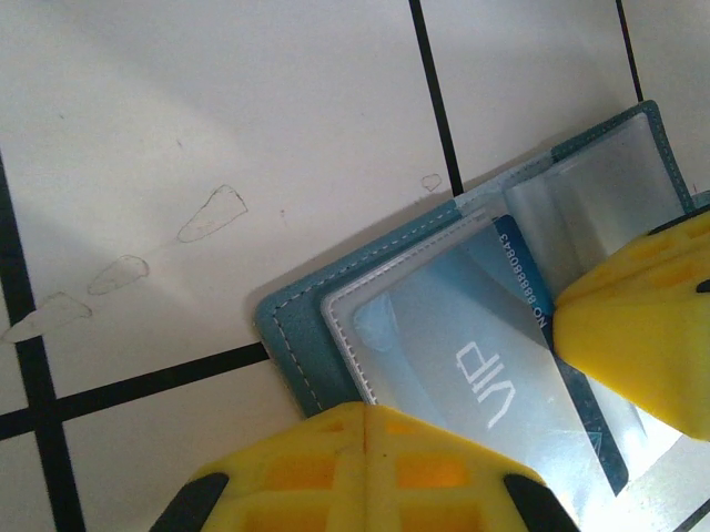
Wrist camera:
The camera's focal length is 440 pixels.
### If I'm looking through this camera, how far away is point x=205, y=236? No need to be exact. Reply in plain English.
Maybe 9cm.

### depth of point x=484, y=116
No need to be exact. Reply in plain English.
Point x=484, y=116 sits about 13cm away.

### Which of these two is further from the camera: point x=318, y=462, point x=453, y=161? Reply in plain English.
Point x=453, y=161 lies farther out.

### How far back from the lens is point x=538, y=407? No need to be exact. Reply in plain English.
Maybe 11cm.

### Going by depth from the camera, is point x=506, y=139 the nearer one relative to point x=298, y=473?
no

